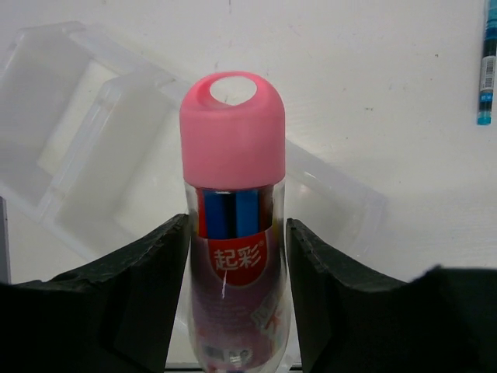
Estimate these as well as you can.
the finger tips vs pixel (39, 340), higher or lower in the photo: higher
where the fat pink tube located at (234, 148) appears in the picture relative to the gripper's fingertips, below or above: above
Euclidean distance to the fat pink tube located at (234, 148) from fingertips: 4.6 cm
